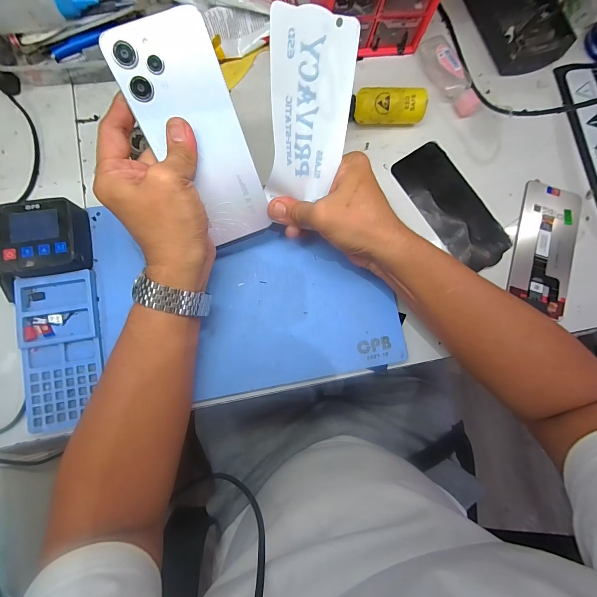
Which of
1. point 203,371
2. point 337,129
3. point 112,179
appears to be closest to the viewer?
point 112,179

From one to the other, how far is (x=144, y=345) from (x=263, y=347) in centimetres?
11.7

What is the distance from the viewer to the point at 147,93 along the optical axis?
23.3cm

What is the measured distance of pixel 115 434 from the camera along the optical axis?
242 mm

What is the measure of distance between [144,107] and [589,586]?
44.9cm

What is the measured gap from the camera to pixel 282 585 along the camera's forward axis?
0.730 feet

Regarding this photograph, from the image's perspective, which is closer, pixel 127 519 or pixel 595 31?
pixel 127 519

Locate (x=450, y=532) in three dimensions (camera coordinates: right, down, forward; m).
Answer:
(0.142, 0.219, 0.285)

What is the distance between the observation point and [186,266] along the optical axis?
0.248 m

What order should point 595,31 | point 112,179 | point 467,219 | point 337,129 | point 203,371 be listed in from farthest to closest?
point 595,31, point 467,219, point 203,371, point 337,129, point 112,179

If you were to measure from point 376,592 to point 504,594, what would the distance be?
79mm

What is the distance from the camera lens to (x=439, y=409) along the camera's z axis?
1.674 ft

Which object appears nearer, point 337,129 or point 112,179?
point 112,179

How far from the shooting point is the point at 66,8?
1.037 ft

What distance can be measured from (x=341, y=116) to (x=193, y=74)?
121mm

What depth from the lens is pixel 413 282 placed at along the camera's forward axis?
0.900ft

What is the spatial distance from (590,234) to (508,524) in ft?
3.645

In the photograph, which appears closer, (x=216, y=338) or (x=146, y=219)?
(x=146, y=219)

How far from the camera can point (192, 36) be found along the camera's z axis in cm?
22.3

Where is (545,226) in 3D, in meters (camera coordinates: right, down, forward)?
(0.294, -0.085, 0.362)

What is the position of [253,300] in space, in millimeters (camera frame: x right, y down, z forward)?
(-48, 2, 329)

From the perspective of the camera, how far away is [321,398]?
1.734ft

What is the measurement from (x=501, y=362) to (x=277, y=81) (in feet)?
0.998
